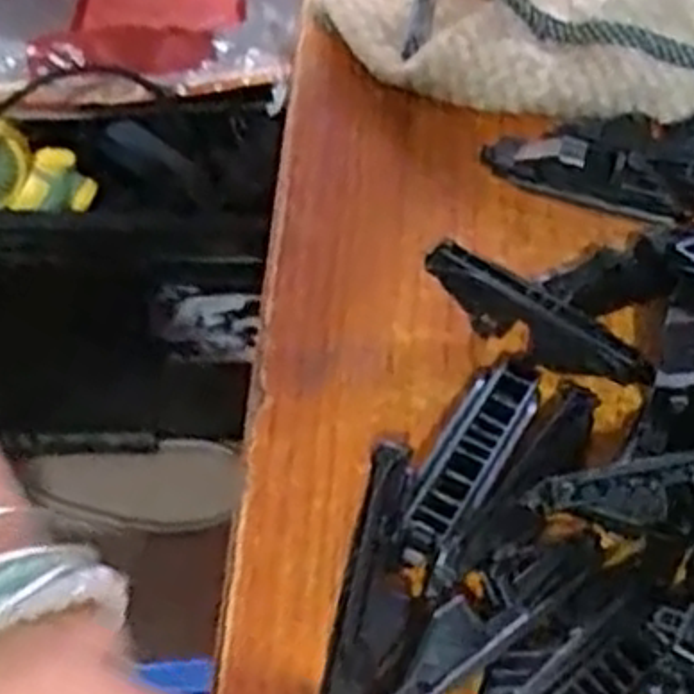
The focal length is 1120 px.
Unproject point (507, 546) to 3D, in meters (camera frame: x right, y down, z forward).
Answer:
(0.046, 0.056, 0.315)

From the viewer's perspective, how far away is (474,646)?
30.0 cm

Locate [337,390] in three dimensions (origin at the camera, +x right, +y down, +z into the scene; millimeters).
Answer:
(-2, 14, 362)

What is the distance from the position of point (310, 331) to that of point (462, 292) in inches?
2.03

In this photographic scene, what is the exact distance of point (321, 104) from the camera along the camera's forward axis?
44.1cm

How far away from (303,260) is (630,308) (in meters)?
0.11

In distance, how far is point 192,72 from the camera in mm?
768

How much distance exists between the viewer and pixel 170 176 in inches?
33.04

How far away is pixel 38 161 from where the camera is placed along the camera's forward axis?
80.3 cm

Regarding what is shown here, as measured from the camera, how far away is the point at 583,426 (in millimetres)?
341

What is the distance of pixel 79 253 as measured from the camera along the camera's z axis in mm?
802

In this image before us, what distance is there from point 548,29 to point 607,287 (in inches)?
4.69

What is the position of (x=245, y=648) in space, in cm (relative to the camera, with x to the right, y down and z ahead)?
(-2.6, 8.2, 31.8)

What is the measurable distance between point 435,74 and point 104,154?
482 millimetres

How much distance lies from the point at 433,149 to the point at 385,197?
0.108 feet

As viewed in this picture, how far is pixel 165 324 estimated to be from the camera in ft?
2.88

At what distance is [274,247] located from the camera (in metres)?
0.39

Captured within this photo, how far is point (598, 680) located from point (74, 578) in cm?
13.8
